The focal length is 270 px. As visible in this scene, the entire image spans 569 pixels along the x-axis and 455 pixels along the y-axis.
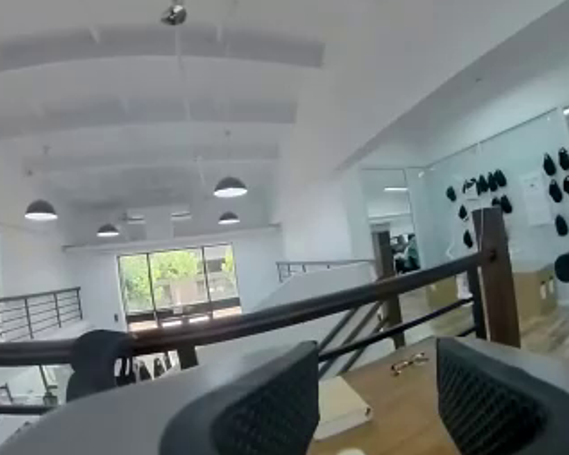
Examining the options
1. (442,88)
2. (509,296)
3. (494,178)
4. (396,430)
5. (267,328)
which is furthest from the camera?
(494,178)

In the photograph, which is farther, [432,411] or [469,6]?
[469,6]

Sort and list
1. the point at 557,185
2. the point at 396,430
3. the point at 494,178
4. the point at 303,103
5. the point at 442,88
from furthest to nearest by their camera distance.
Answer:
the point at 303,103 → the point at 494,178 → the point at 557,185 → the point at 442,88 → the point at 396,430

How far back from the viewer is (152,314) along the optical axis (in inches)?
252.37

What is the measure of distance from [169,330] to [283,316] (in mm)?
390

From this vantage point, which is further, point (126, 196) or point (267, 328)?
point (126, 196)

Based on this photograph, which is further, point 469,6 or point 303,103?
point 303,103

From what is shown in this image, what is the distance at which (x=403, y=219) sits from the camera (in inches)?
172.87

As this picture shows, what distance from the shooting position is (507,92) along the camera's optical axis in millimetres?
2346

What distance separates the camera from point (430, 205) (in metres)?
4.08

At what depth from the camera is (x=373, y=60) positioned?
7.041ft

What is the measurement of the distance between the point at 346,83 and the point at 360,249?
2.15m

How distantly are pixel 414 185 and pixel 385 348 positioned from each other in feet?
9.18

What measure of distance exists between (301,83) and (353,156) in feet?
6.05

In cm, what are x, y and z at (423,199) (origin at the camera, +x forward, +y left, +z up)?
(406.7, -227.1, 46.0)

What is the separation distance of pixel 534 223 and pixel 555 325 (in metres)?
1.29

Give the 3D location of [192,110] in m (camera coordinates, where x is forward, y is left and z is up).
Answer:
(4.264, 1.540, 1.815)

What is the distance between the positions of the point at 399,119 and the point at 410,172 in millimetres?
2430

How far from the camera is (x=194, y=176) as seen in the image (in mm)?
6092

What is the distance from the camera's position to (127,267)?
6.20m

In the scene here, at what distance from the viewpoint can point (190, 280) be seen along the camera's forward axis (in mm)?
6519

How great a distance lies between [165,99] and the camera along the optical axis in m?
4.00

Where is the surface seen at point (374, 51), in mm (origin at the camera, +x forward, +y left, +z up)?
(2108, -732, 1636)
